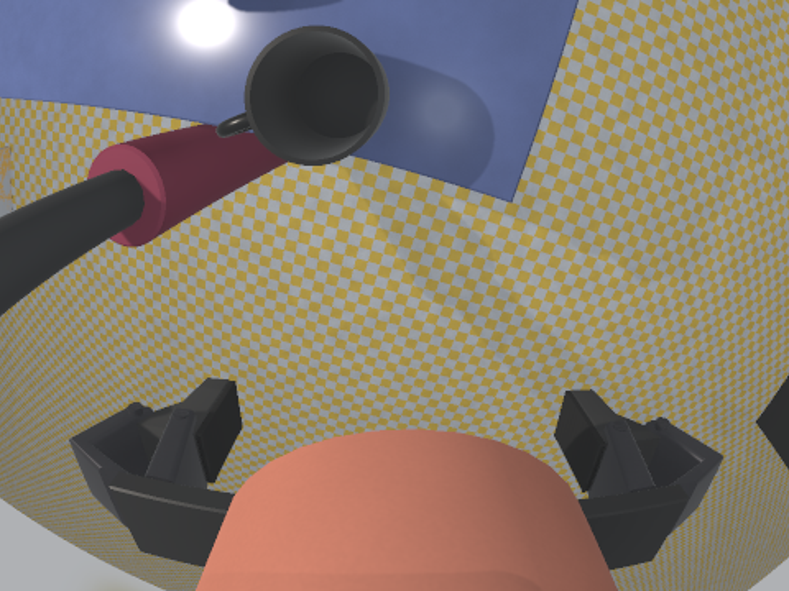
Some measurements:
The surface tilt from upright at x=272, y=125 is 2°.
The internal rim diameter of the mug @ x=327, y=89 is 72 mm.
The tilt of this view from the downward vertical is 27°.
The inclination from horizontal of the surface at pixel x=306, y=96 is 0°.
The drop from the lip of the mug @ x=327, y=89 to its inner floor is 70 mm.
